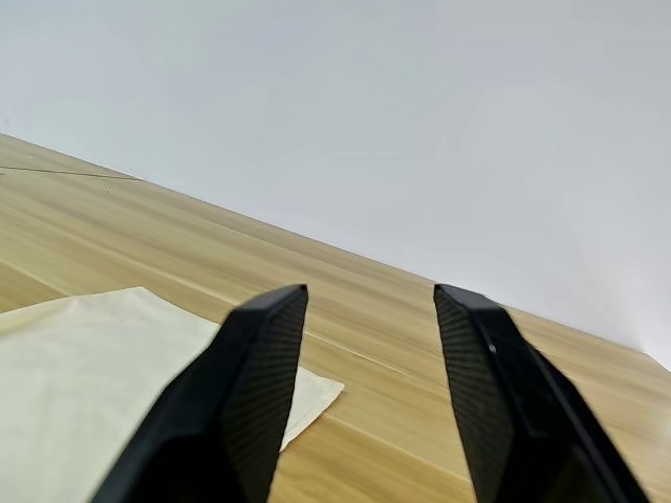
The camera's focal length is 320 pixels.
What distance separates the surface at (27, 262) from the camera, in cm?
approximately 33.8 centimetres
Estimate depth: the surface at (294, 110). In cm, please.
approximately 58.9 centimetres
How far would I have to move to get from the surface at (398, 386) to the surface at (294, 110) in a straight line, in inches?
approximately 20.2 inches
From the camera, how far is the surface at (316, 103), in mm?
approximately 575 millimetres
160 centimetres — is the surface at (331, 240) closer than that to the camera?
yes
